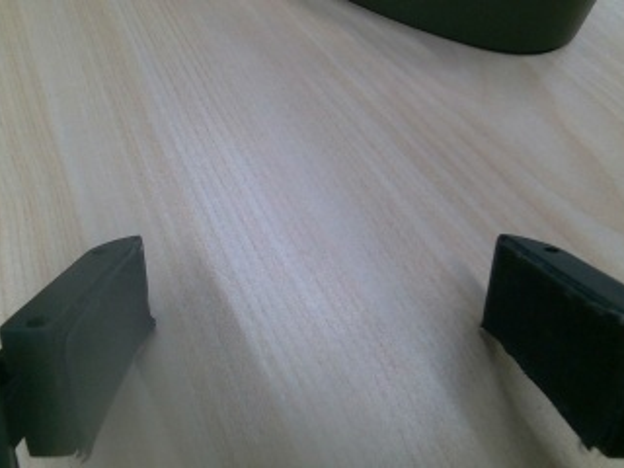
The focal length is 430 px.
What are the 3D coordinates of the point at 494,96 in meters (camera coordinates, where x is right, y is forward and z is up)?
(0.059, 0.141, 0.044)

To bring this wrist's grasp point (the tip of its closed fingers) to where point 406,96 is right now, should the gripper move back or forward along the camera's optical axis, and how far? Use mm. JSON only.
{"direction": "forward", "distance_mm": 27}

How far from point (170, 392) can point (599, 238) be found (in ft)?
0.378

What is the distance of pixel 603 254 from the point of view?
11.5 centimetres

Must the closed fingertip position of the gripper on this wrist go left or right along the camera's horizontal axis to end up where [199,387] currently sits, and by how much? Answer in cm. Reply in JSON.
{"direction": "left", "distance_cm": 2.5}

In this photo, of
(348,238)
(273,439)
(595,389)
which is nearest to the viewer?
(595,389)

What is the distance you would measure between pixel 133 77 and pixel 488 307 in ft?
0.419

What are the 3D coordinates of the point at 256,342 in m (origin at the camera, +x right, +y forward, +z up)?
(-0.013, 0.099, -0.025)

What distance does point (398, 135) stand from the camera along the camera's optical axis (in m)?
0.132

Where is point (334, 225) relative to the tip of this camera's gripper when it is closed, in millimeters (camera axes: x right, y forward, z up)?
(6, 3, 9)

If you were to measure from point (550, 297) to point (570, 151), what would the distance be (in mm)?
77

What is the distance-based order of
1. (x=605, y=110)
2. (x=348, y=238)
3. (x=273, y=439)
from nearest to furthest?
(x=273, y=439)
(x=348, y=238)
(x=605, y=110)

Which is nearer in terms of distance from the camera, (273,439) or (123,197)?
(273,439)

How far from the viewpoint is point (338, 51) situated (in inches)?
5.85

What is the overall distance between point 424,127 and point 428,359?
71 millimetres

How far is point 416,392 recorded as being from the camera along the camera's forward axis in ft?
0.315

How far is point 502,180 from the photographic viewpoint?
0.411 feet

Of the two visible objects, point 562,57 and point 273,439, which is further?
point 562,57

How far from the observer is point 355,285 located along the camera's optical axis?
4.23 inches

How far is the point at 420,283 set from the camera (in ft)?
0.357

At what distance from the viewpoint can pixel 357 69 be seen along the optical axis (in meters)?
0.145

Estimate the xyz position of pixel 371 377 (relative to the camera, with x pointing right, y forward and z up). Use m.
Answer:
(0.013, 0.097, -0.032)

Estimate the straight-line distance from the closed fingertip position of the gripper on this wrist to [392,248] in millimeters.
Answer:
21

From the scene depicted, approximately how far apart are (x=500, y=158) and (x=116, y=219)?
0.366 feet

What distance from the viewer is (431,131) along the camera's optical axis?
0.436 feet

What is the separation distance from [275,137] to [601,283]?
0.295 feet
